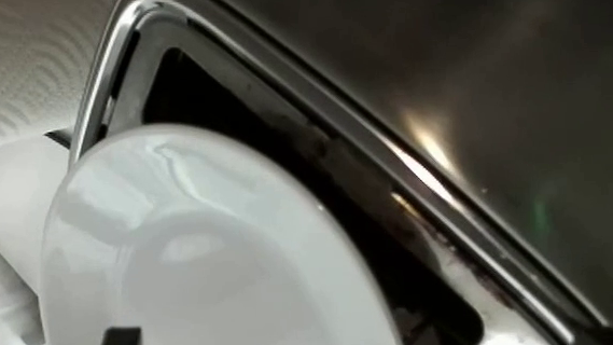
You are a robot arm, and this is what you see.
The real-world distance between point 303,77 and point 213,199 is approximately 4.7 cm.
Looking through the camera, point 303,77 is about 23.6 cm away.
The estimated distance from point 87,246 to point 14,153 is 42.0 cm.
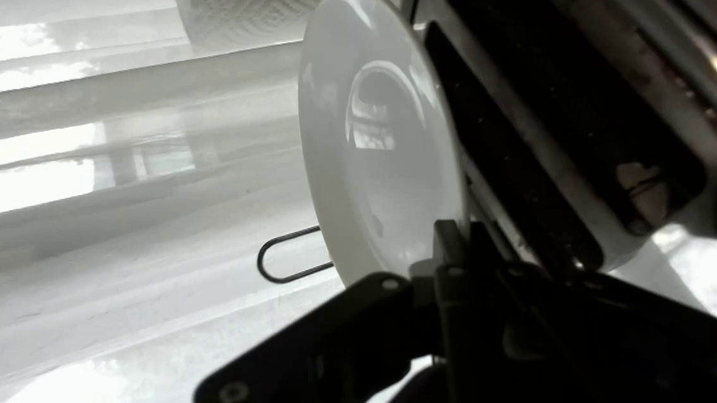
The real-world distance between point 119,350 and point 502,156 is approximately 58.5 cm.
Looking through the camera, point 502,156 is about 19.3 cm away.
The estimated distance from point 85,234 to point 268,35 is 45.1 cm.
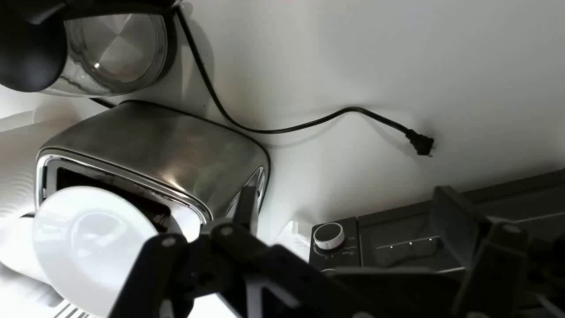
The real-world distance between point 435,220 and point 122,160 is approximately 31.1 cm.
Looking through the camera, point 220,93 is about 46.5 cm away.
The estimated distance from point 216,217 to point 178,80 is 23.3 cm.
